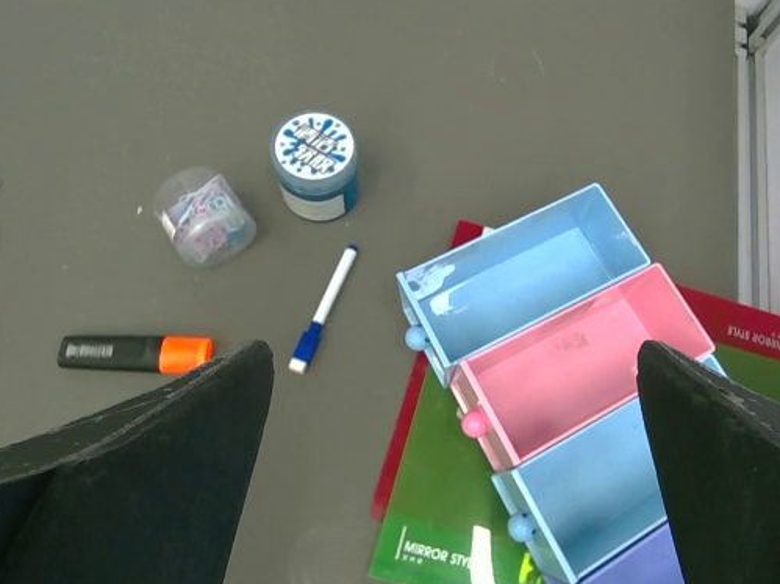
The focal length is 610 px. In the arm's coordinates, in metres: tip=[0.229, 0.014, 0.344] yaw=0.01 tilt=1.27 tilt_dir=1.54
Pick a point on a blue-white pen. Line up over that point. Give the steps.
Blue-white pen: pixel (307, 345)
Where the gripper would land: (399, 466)
Error right in the picture ≈ -0.073 m
Error up in the picture ≈ 0.086 m
Picture right, in the arm's axes = (cos(yaw), sin(yaw)) = (cos(0.01), sin(0.01)) = (1.000, 0.010)
Picture up, in the arm's axes = (-sin(yaw), cos(yaw)) = (-0.010, 1.000)
Move = error right * picture right + error up * picture up = -0.073 * (1.000, 0.010) + 0.086 * (-0.010, 1.000) = (-0.074, 0.085) m
New position = tip + move = (0.229, 0.014) + (-0.074, 0.085) = (0.155, 0.099) m
Length of the move = sqrt((-0.074)^2 + 0.085^2) = 0.113 m
Lined up already (within 0.02 m)? 0.113 >= 0.02, so no
